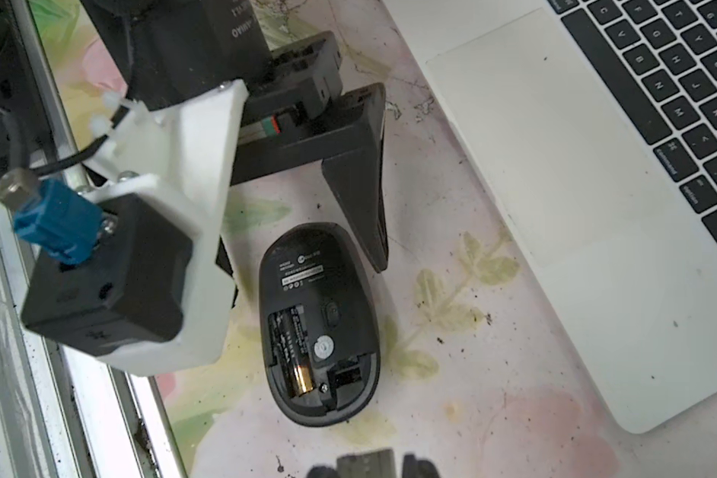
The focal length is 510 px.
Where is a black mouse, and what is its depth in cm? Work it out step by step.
Location: (320, 321)
Endpoints: (261, 329), (375, 319)
Size in the image = √((375 − 261)² + (329 − 319)²) = 114 px
Physical size ≈ 6.0 cm
Distance from the camera = focal length × physical size / size in the image = 510 × 6.0 / 114 = 26.8 cm
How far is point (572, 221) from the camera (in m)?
0.281
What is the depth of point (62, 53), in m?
0.360
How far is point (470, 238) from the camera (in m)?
0.293
